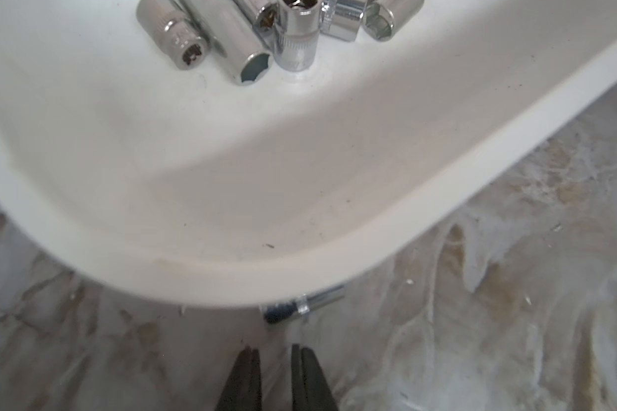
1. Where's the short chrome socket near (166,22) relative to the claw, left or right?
left
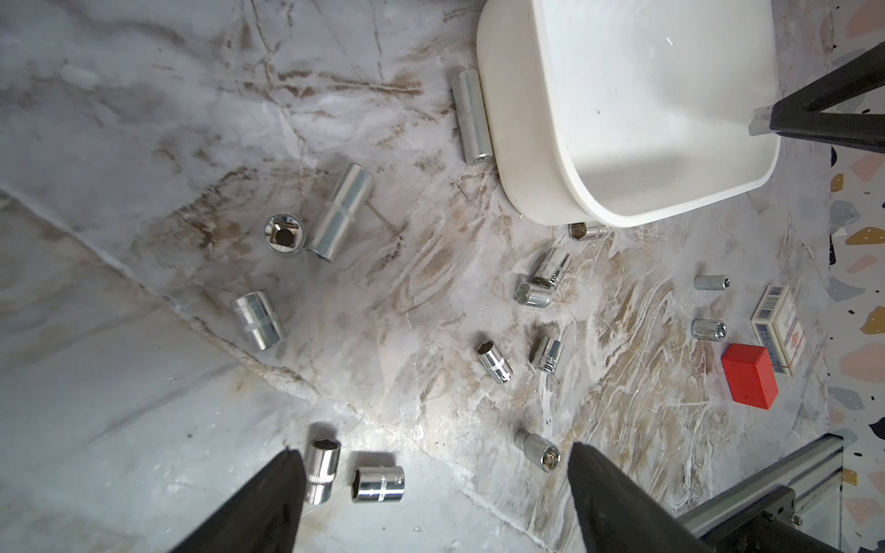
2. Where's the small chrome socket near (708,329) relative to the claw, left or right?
right
